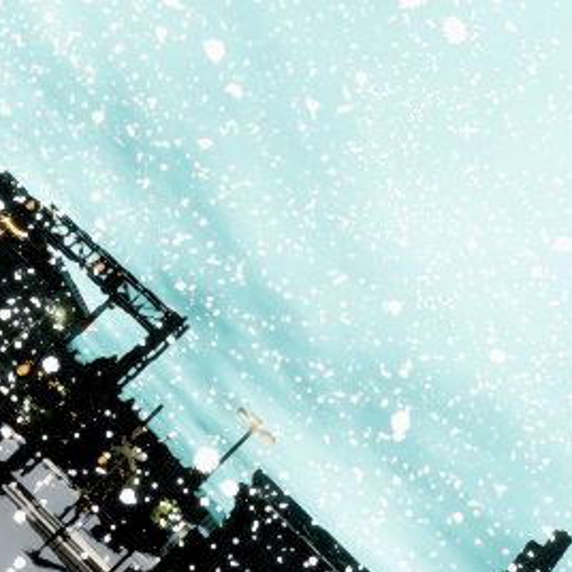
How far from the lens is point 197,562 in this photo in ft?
89.7

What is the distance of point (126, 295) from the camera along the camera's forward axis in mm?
26221

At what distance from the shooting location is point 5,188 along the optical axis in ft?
193

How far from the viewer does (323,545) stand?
145 feet

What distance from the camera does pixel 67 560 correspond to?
2295cm

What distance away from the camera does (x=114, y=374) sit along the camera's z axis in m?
24.9

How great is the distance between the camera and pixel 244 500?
146 ft

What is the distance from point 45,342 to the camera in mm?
78607

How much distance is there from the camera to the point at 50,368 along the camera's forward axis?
585 centimetres
